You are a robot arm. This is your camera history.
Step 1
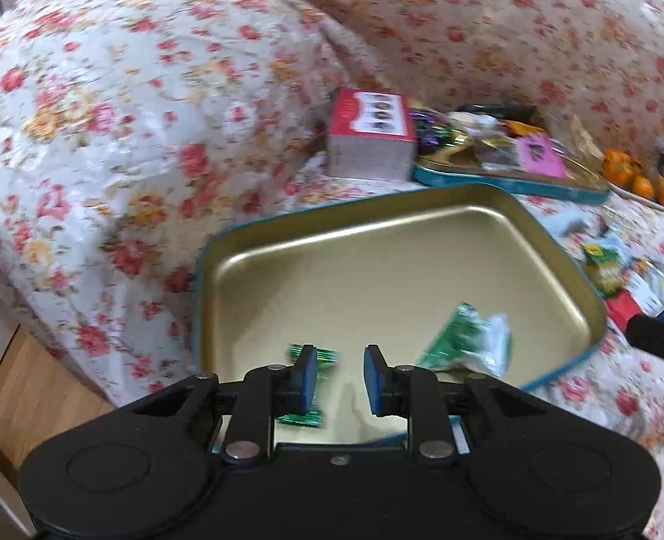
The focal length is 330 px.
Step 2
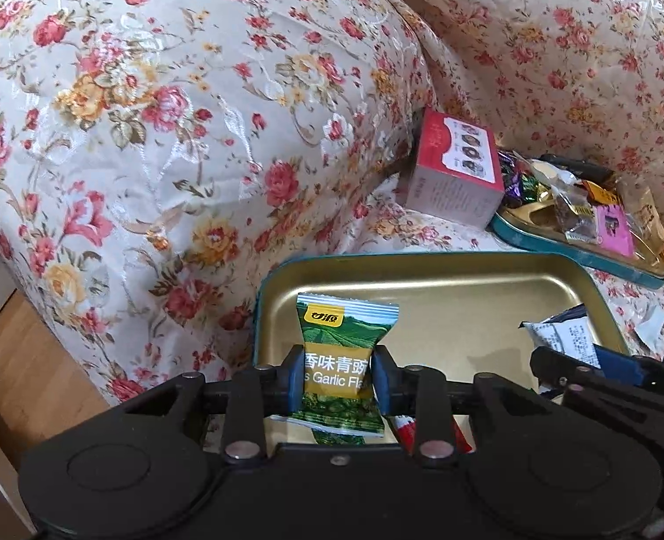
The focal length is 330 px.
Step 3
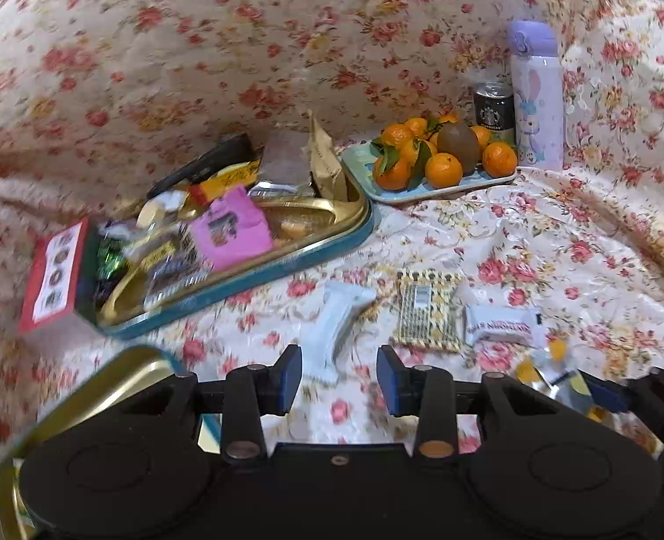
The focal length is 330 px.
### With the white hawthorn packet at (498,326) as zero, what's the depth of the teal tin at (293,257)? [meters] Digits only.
0.066

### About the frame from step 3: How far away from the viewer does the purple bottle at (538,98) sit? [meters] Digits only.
0.284

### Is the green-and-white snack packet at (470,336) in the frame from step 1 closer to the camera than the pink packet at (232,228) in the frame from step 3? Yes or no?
Yes.

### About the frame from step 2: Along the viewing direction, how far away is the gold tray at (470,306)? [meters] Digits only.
0.272

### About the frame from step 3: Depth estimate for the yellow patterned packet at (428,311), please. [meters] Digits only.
0.235

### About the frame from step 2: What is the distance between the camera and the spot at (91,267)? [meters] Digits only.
0.115

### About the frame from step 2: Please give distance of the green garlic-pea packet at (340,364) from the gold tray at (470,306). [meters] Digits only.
0.177

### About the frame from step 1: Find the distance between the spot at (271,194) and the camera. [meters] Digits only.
0.350

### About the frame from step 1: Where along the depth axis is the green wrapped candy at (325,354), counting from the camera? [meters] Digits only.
0.228

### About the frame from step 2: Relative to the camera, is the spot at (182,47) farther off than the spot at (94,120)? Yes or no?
Yes.

